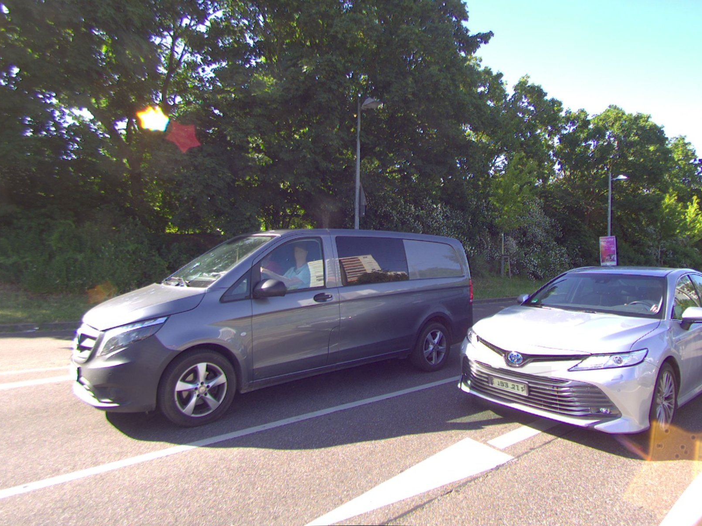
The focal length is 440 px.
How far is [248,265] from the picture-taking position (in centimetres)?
441

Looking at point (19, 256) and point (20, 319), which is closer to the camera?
point (20, 319)

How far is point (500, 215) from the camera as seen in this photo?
24.9 m

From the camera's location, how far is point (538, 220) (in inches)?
1034

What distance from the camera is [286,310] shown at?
4.50m

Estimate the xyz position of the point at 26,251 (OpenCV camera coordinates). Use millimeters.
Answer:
(-8707, -292, 12011)

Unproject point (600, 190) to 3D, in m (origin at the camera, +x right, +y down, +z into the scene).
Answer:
(17.42, -4.82, 29.77)

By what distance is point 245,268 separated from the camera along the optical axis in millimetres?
4379

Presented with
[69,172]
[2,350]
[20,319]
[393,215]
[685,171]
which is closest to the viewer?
[2,350]

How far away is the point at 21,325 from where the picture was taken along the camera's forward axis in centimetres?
916

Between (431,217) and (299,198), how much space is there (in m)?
7.68

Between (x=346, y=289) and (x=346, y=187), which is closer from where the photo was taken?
(x=346, y=289)

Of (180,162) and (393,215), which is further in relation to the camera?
(393,215)

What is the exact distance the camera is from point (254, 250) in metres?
4.51

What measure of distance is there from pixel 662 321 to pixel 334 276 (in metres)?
3.23

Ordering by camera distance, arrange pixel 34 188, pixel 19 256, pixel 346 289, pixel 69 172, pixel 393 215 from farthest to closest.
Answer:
pixel 393 215
pixel 69 172
pixel 34 188
pixel 19 256
pixel 346 289

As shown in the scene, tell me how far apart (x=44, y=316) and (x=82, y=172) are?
725 cm

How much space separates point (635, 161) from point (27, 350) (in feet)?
108

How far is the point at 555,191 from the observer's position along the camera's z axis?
97.3 feet

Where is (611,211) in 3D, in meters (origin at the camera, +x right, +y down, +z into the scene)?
(18.06, -3.44, 29.51)

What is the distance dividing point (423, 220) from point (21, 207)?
1627 centimetres

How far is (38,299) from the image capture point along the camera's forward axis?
11188mm

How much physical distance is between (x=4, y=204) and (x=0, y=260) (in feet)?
16.2
